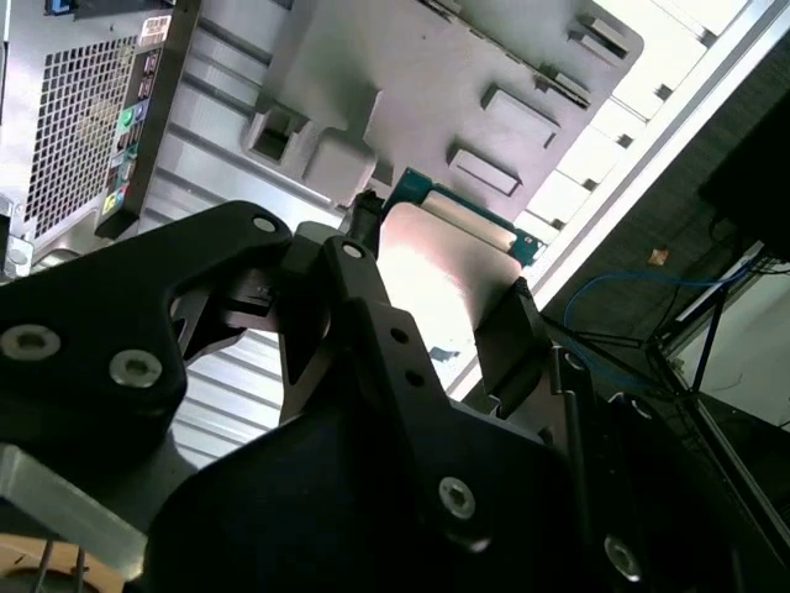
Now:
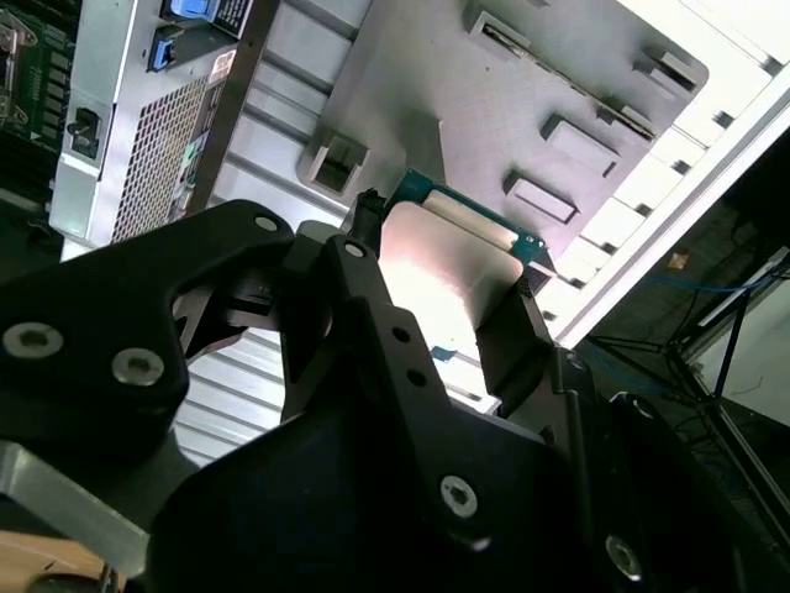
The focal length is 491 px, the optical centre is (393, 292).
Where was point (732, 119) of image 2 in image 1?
[671, 91]
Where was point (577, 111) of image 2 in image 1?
[515, 82]
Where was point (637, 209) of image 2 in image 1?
[583, 184]
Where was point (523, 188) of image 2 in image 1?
[465, 159]
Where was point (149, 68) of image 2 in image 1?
[48, 12]
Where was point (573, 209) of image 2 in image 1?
[516, 181]
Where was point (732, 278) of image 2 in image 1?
[712, 274]
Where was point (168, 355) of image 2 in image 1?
on the gripper
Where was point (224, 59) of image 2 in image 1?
[155, 23]
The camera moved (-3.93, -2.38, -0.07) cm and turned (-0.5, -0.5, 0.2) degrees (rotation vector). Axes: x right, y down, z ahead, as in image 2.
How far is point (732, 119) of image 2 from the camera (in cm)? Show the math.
Same point in image 1: (671, 91)
Lens distortion: small
Corrected for the turn = (671, 91) rotated by (0.5, 0.5, -0.2) degrees = (677, 84)
Parallax in x = 677 - 732 = -55 px
Pixels from centre = 677 - 393 = 284 px
Depth = (focal length · move right - pixels from centre · move ahead) / parallax = (491 · (-3.93) - 284 · (-0.07)) / (-55) = (-1929.63 - (-19.88)) / (-55) = -1909.75 / (-55) = 34.7 cm
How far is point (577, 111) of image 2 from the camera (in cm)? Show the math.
Same point in image 1: (515, 82)
Lens distortion: small
Corrected for the turn = (515, 82) rotated by (0.5, 0.5, -0.2) degrees = (519, 76)
Parallax in x = 519 - 577 = -58 px
Pixels from centre = 519 - 393 = 126 px
Depth = (focal length · move right - pixels from centre · move ahead) / parallax = (491 · (-3.93) - 126 · (-0.07)) / (-58) = (-1929.63 - (-8.82)) / (-58) = -1920.81 / (-58) = 33.1 cm
